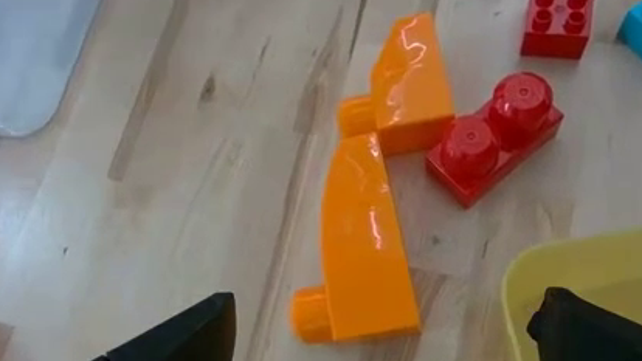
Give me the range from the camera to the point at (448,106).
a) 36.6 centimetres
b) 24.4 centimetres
b) 24.4 centimetres

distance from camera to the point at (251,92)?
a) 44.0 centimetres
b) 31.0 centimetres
b) 31.0 centimetres

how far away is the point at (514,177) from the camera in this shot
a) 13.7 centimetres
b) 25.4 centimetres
b) 25.4 centimetres

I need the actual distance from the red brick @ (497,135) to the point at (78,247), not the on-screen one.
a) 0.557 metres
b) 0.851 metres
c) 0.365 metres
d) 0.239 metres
d) 0.239 metres

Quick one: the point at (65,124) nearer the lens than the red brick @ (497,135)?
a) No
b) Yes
a) No

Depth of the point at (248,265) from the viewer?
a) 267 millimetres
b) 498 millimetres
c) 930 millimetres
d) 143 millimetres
a) 267 millimetres

